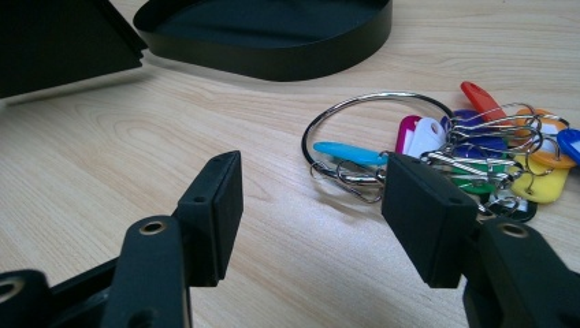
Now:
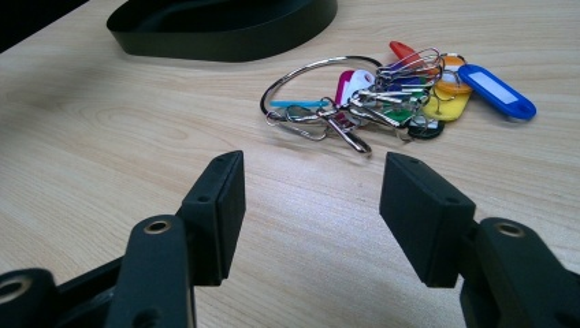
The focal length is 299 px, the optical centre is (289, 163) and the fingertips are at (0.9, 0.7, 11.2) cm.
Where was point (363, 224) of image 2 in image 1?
out of view
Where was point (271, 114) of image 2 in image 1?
[317, 164]
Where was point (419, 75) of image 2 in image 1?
[502, 135]
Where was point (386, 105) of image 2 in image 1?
[462, 173]
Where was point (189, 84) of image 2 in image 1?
[218, 101]
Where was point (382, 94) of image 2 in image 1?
[458, 160]
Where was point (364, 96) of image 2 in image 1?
[435, 160]
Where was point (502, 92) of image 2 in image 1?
out of view
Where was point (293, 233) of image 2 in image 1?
out of view
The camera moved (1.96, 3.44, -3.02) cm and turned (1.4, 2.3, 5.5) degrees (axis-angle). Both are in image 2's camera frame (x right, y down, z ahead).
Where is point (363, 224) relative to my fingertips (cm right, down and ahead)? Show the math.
Match in image 1: out of view, so can't triangulate
Depth ≈ 14.3 cm
Right of the camera = (x − centre x) × depth / focal length = (363 − 289) × 14.3 / 299 = 3.5 cm
Down from the camera = (y − centre y) × depth / focal length = (224 − 163) × 14.3 / 299 = 2.9 cm
From the fingertips = (right, down, depth) − fingertips = (3.5, 2.9, 14.3) − (0.9, 0.7, 11.2) = (2.6, 2.2, 3.1) cm
Between the fingers? no
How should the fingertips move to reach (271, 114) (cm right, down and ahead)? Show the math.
Match in image 1: (317, 164)
Lens distortion: small
Corrected for the turn = (317, 164) rotated by (-1.4, -2.3, -5.5) degrees = (305, 169)
Disparity in y = 169 − 114 = 55 px
Pixels from centre = 169 − 163 = 6 px
Depth = (focal length × move down − pixels from centre × move ahead) / disparity = (299 × 3.44 − 6 × (-3.02)) / 55 = (1028.56 − (-18.12)) / 55 = 1046.68 / 55 = 19.0 cm
Right of the camera = (x − centre x) × depth / focal length = (271 − 289) × 19.0 / 299 = -1.1 cm
Down from the camera = (y − centre y) × depth / focal length = (114 − 163) × 19.0 / 299 = -3.1 cm
From the fingertips = (right, down, depth) − fingertips = (-1.1, -3.1, 19.0) − (0.9, 0.7, 11.2) = (-2.0, -3.8, 7.8) cm
Between the fingers? no
